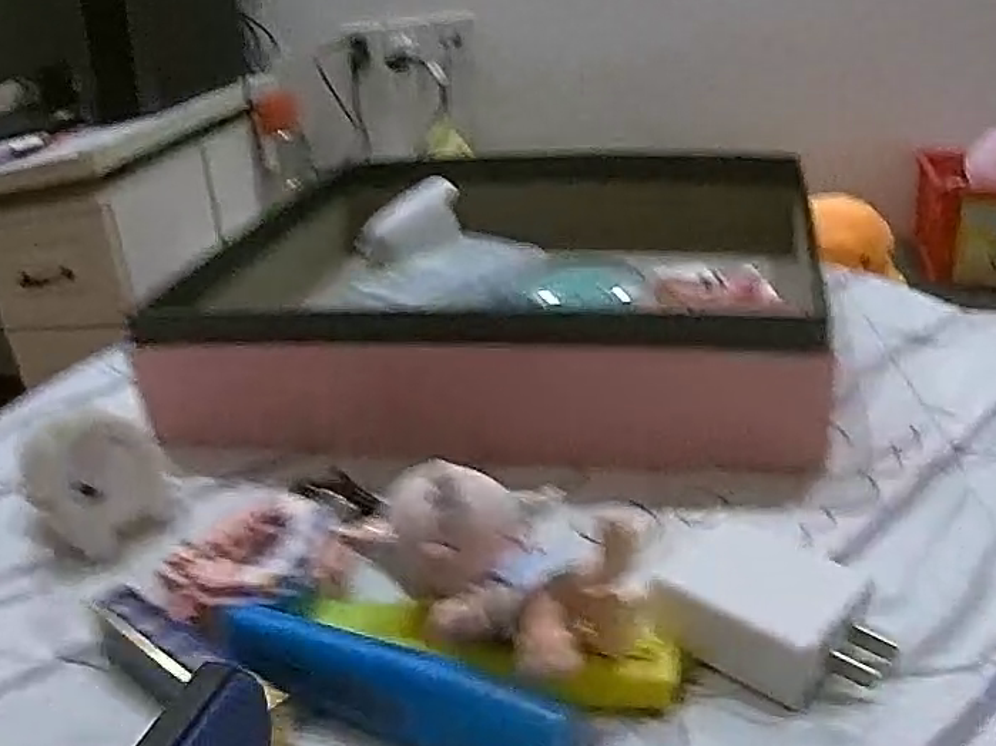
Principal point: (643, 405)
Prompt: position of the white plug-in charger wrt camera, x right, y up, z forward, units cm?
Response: [3.5, -4.5, 21.4]

